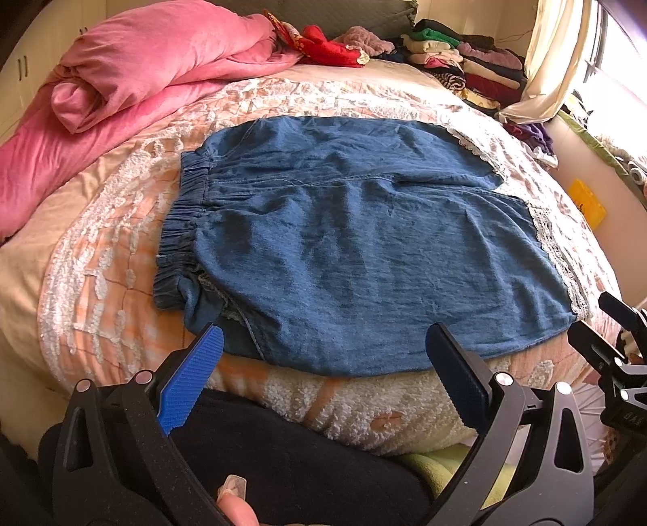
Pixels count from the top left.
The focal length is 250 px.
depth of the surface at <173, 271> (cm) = 16.7
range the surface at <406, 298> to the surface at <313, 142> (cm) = 22.8
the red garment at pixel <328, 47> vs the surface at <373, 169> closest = surface at <373, 169>
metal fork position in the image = Not in this picture.
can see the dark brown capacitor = Nope.
